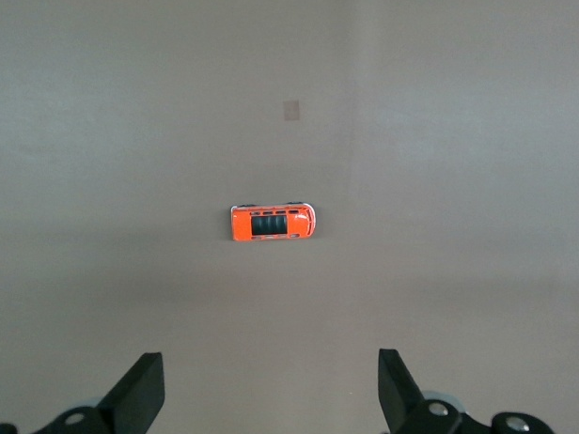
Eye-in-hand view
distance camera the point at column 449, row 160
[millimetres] about 568 millimetres
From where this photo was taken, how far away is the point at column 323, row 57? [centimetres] about 54.4 centimetres
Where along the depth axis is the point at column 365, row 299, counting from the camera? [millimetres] about 591 millimetres
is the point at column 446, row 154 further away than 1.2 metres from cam no
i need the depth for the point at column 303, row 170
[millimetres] about 564 millimetres
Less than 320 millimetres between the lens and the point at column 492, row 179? no
